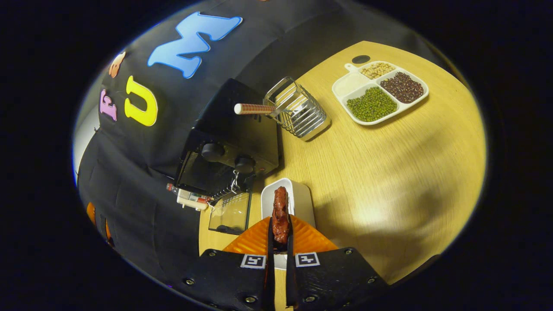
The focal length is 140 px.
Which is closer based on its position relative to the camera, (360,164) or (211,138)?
(360,164)

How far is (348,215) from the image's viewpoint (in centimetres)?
13.6

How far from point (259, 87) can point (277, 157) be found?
1.060 ft

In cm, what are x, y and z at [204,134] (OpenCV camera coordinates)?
(-10.6, -4.0, 18.0)

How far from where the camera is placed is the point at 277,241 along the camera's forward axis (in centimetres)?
8.8

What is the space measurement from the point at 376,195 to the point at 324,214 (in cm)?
7.4

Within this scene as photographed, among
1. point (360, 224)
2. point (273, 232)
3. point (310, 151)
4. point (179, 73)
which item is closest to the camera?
point (273, 232)

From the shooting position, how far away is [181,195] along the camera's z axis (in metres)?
0.434

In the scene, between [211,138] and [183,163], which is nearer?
[211,138]

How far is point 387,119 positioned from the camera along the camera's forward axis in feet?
0.442

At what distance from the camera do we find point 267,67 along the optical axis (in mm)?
352

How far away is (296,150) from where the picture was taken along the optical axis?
10.21 inches

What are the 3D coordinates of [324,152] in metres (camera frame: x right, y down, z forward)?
(0.074, -0.012, 0.207)

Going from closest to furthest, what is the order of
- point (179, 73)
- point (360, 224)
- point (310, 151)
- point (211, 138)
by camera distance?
point (360, 224), point (211, 138), point (310, 151), point (179, 73)

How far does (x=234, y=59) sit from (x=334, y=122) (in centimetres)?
39.3

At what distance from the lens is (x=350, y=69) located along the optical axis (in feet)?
0.613

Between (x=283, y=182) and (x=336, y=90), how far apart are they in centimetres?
20.9

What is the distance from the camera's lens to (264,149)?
24.6 cm

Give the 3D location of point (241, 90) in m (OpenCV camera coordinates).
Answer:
(-0.089, -0.191, 0.293)

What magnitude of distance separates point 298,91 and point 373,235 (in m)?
0.226

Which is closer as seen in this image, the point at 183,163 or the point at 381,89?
the point at 381,89

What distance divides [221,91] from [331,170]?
0.269 m

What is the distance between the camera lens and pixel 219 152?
0.202 m
